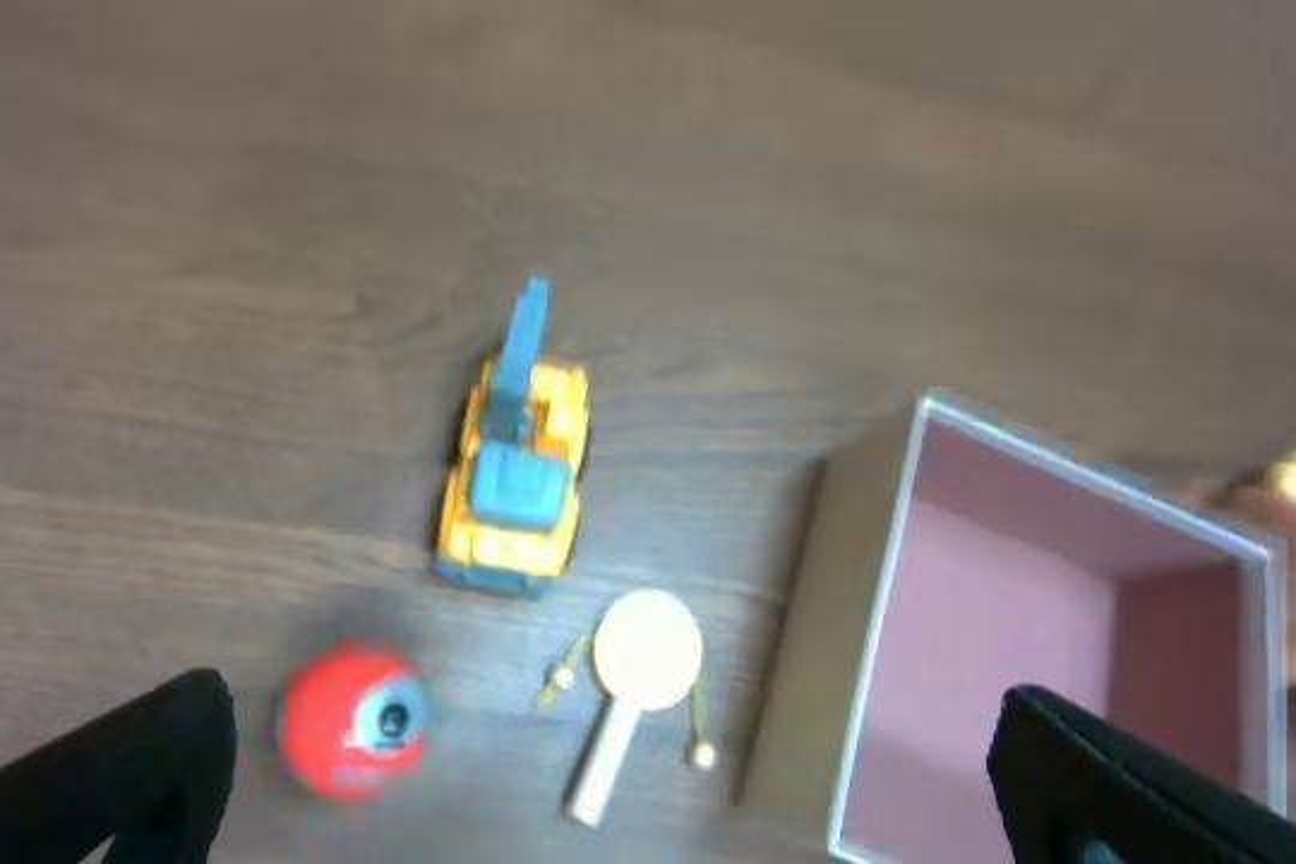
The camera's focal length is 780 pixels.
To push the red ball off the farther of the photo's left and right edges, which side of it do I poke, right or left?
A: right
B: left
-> B
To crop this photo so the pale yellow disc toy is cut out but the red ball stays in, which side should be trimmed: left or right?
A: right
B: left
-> A
